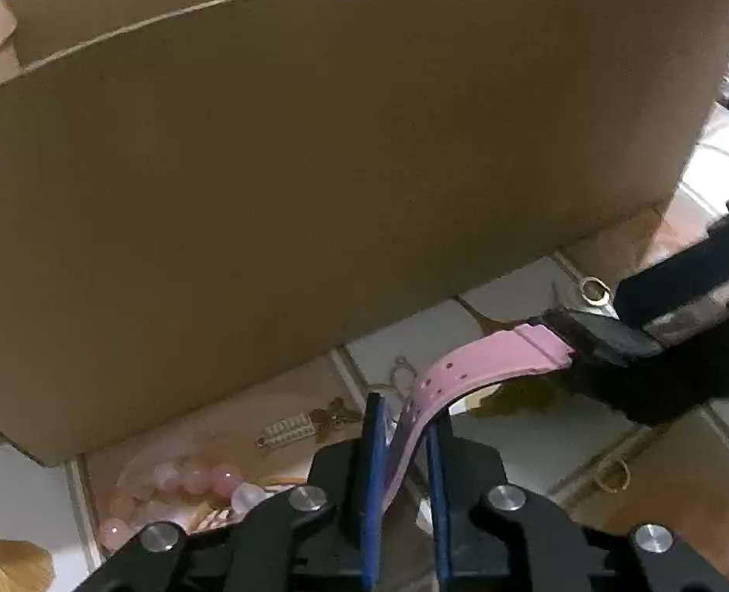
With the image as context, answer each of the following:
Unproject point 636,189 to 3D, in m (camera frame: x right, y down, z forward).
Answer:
(0.115, -0.045, 0.176)

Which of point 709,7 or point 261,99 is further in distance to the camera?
point 709,7

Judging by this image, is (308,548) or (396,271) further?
(396,271)

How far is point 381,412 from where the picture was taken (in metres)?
0.111

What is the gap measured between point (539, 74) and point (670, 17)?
0.183ft

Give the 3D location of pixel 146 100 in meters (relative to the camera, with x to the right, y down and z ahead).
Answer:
(-0.036, -0.031, 0.068)

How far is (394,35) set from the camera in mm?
79

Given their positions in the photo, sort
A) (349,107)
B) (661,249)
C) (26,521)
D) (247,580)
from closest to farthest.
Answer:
(247,580) < (349,107) < (26,521) < (661,249)

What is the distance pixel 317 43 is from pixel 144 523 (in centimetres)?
13.3

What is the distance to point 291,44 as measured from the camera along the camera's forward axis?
0.236 feet

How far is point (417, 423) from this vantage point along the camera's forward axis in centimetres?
10.9

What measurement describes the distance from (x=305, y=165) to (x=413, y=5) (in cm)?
3.8

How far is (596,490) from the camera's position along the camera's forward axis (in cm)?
12.1

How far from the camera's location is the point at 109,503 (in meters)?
0.122

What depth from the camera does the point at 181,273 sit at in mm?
100

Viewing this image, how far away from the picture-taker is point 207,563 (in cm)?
6.9

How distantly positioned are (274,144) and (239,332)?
0.057 metres

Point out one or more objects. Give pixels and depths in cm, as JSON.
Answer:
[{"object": "cardboard box", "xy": [280, 170], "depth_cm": 9.2}, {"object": "pink strap", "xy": [482, 364], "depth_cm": 11.2}]
